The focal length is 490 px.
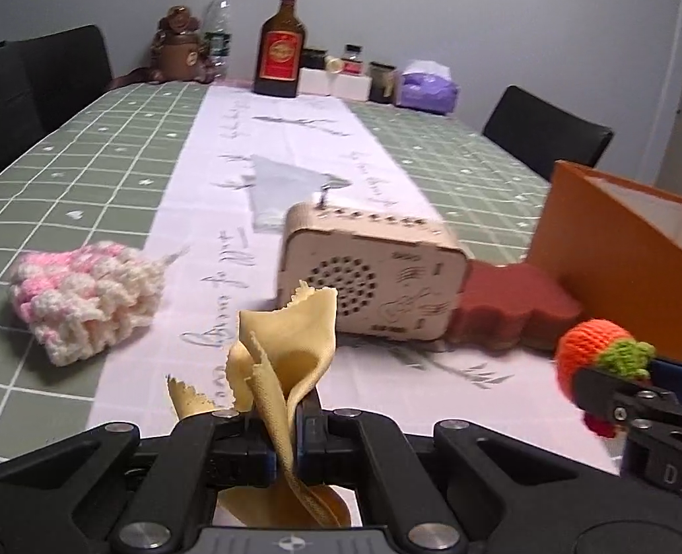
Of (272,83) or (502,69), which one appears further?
(502,69)

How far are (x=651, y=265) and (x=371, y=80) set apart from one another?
959mm

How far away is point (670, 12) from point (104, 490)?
1.831 metres

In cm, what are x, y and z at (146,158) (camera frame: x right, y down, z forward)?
(-22.6, -14.0, 53.7)

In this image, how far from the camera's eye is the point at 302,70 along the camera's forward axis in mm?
1052

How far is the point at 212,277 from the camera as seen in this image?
34.8 centimetres

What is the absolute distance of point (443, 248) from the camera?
0.289m

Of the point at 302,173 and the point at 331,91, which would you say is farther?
the point at 331,91

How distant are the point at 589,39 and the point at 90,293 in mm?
1480

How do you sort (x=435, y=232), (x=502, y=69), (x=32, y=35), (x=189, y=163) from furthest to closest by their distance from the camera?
1. (x=502, y=69)
2. (x=32, y=35)
3. (x=189, y=163)
4. (x=435, y=232)

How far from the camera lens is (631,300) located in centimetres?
30.3

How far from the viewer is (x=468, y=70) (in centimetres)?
120.3

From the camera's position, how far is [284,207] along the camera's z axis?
18.67 inches

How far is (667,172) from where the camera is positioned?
8.012ft

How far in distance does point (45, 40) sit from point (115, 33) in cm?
42.7

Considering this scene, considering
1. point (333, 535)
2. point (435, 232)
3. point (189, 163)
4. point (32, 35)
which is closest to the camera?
point (333, 535)

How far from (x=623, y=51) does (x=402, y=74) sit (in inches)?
30.37

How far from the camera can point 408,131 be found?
90.9 cm

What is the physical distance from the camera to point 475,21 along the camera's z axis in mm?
1134

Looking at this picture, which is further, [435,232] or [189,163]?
[189,163]

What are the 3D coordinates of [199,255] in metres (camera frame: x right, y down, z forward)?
(-0.109, -0.016, 0.370)

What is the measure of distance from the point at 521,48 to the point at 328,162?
90.0 cm

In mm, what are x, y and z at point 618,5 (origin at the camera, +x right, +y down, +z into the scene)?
(867, -809, 1154)
